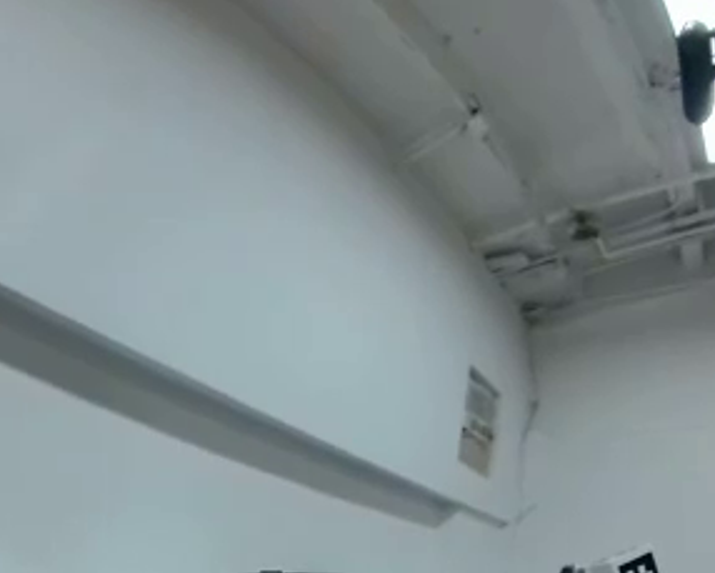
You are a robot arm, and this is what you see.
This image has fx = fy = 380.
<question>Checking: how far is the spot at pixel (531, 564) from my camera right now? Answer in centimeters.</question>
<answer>Somewhere near 207.6 centimeters.</answer>
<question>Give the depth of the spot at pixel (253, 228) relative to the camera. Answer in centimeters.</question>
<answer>Looks like 138.5 centimeters.</answer>
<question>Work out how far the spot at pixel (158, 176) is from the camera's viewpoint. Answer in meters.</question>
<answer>It's roughly 1.156 meters from the lens.</answer>
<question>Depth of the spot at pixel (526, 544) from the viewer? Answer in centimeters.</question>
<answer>About 218.6 centimeters from the camera.</answer>
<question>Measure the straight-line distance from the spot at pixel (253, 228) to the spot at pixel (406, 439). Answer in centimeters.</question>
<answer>Close to 114.8 centimeters.</answer>
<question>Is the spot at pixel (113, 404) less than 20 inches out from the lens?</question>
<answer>no</answer>
